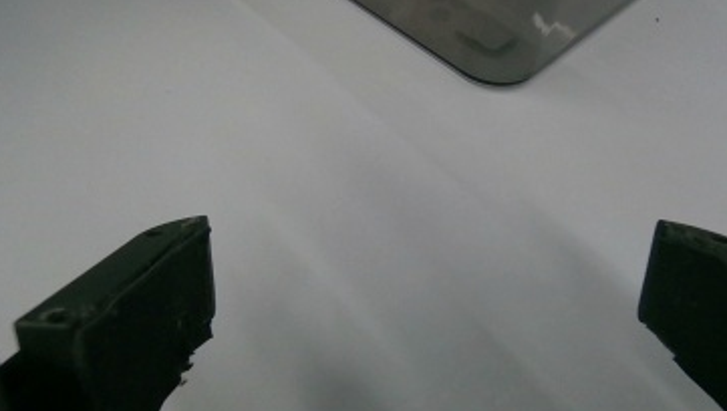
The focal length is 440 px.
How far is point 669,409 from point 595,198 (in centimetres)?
6.8

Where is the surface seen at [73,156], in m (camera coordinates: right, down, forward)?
(-0.107, -0.018, 0.165)

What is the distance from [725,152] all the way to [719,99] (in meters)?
0.030

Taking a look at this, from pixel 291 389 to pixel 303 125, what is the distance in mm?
95

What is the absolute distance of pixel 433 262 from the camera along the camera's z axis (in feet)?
0.457

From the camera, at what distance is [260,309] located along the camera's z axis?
13.3cm

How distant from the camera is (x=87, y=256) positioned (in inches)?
5.63

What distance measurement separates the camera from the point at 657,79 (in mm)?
183

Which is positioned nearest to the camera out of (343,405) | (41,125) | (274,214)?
(343,405)

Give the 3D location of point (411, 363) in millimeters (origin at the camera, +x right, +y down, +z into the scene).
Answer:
(14, 44, 123)

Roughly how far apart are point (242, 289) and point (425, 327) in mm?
57

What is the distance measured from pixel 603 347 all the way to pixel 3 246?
18.9 centimetres

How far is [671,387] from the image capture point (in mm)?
118

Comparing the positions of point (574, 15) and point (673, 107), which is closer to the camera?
point (673, 107)

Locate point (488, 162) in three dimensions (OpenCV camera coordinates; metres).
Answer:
(0.046, -0.016, 0.159)

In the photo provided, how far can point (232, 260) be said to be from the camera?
0.141 meters

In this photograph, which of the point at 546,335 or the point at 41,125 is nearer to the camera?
the point at 546,335

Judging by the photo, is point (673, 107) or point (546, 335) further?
point (673, 107)

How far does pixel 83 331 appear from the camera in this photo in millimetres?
54

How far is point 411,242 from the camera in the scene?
143 mm

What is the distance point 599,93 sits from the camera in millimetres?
178

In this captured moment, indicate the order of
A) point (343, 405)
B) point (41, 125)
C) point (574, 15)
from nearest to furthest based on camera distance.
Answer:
point (343, 405) → point (41, 125) → point (574, 15)

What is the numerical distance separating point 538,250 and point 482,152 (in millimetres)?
43
